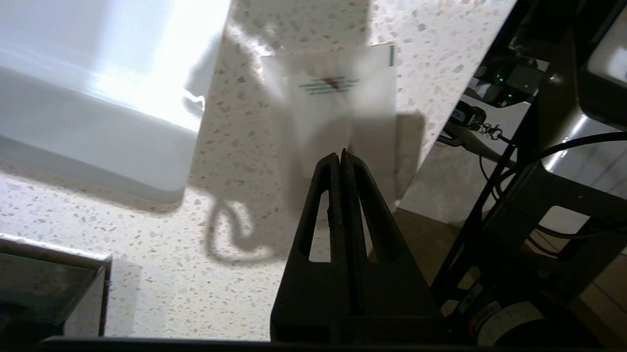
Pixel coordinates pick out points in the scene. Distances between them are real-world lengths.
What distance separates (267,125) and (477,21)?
120 mm

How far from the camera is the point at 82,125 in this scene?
7.88 inches

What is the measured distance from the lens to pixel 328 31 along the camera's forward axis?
158 mm

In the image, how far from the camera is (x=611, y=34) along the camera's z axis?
0.795 feet

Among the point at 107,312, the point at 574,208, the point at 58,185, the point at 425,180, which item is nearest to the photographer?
the point at 58,185

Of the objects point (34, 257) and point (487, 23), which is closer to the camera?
point (487, 23)

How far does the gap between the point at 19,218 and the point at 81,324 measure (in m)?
0.08

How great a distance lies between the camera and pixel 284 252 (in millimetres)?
220

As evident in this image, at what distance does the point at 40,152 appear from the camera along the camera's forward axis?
0.633ft

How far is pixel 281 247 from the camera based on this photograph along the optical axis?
218mm

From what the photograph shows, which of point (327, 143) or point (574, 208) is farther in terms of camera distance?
point (574, 208)

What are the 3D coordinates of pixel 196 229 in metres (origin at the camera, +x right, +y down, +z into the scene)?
(-0.076, 0.034, 0.209)

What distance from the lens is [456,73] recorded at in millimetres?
169

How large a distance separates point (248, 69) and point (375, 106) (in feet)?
0.23

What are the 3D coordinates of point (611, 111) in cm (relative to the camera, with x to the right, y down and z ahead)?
(23.9, -5.3, 25.3)

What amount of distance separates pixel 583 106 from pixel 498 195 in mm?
98

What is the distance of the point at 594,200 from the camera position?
0.945ft
